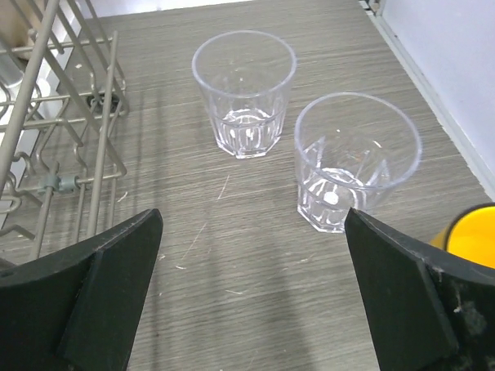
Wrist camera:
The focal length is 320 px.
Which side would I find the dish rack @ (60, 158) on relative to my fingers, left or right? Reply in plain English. left
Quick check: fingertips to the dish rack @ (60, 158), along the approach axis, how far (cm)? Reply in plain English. About 13.4 cm.
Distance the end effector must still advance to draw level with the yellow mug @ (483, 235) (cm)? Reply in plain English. Estimated 2.0 cm.
